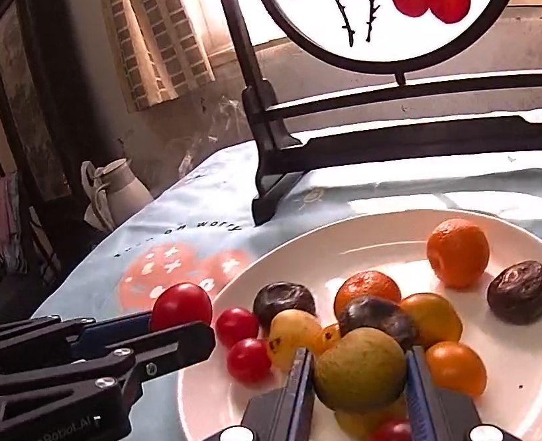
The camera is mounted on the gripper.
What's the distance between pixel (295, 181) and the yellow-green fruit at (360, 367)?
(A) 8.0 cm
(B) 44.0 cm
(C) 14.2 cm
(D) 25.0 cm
(B)

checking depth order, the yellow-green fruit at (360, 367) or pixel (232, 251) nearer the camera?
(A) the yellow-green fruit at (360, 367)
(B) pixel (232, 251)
(A)

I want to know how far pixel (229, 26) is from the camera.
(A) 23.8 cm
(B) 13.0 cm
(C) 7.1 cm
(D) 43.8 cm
(D)

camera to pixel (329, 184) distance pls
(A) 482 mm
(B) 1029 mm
(A)

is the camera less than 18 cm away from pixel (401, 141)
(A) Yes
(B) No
(B)

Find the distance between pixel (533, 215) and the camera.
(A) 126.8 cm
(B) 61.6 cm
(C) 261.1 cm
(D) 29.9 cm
(D)

